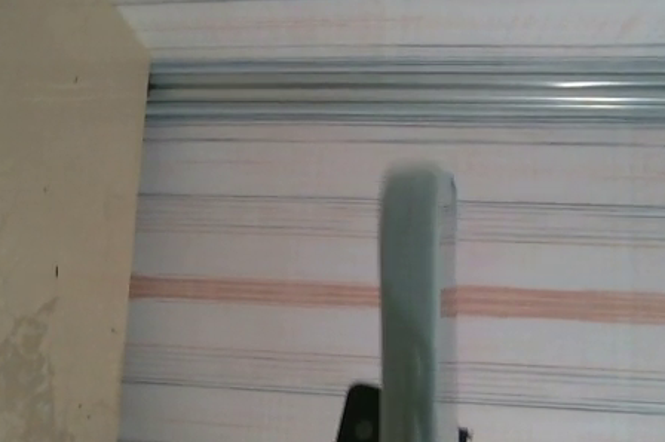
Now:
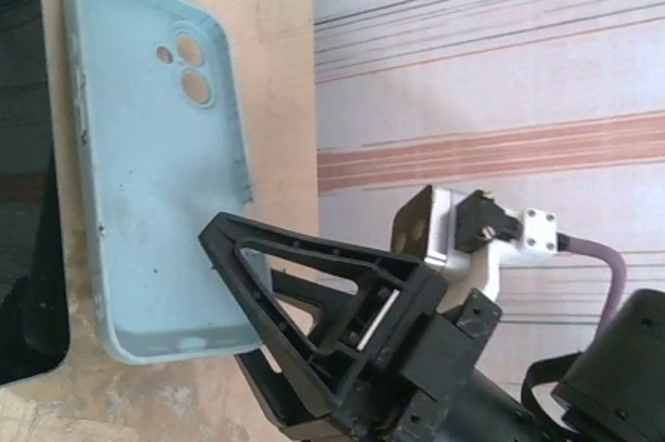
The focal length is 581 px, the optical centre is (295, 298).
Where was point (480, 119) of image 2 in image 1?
[227, 270]
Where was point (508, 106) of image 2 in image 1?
[243, 265]
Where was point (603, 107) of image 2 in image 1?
[289, 274]
